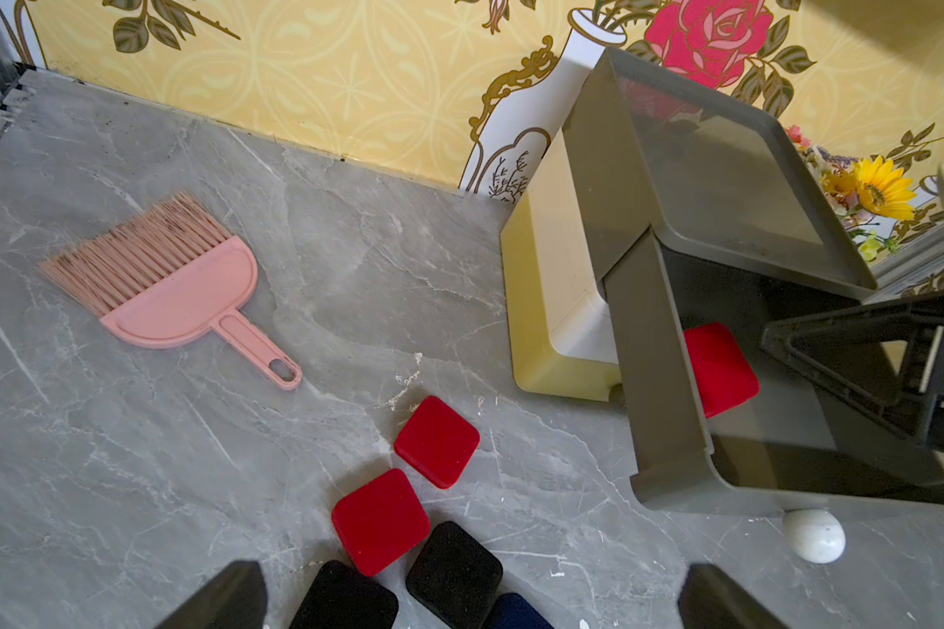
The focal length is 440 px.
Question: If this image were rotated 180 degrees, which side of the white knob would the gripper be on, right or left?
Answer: Right

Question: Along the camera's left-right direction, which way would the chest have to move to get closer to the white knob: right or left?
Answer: Right

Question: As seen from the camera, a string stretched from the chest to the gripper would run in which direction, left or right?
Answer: Left

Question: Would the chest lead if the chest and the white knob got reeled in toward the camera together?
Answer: No

